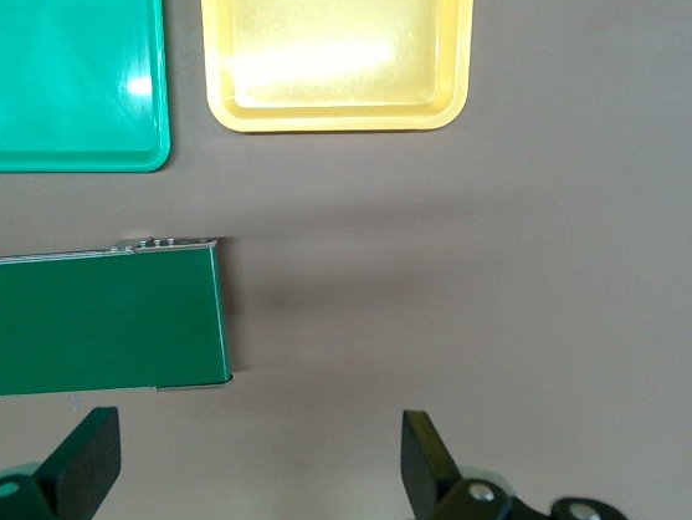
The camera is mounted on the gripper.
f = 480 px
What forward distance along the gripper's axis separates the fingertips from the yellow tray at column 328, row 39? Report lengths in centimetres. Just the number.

36.6

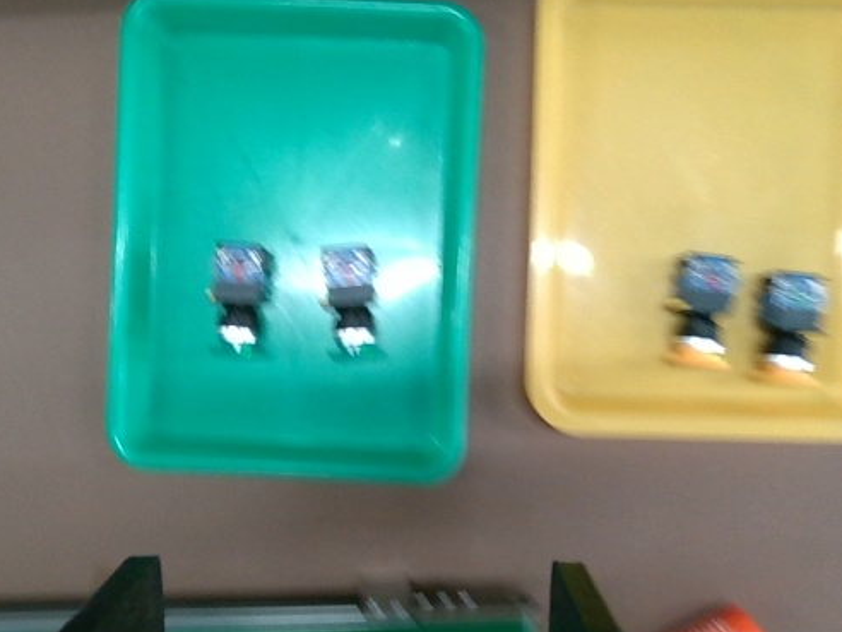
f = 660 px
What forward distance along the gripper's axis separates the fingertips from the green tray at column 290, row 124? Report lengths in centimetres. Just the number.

34.3

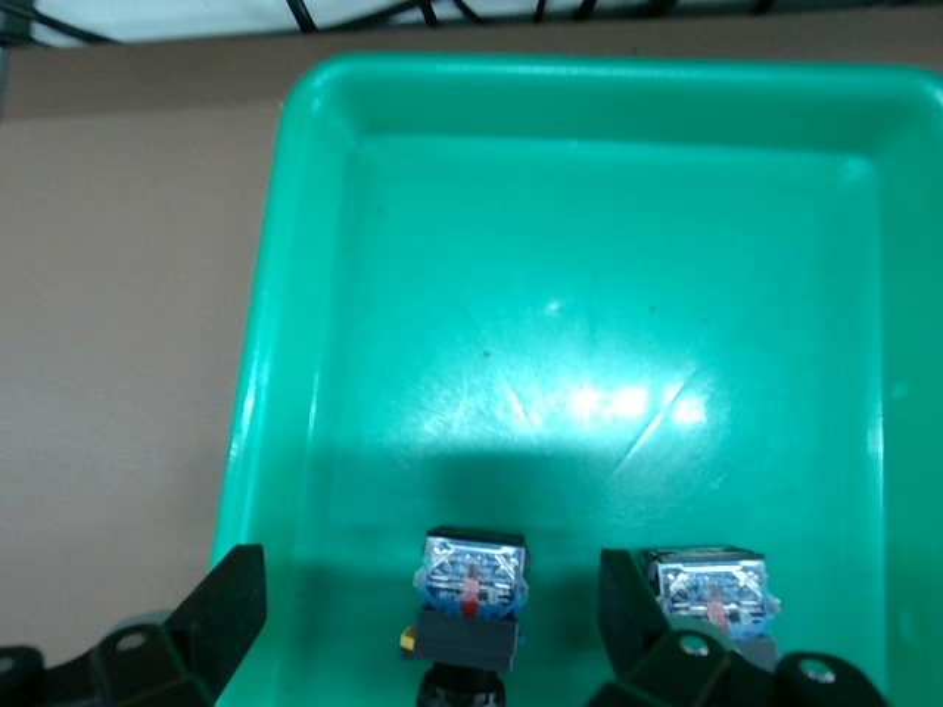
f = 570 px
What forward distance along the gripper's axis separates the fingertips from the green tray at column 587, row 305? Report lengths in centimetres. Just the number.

6.7

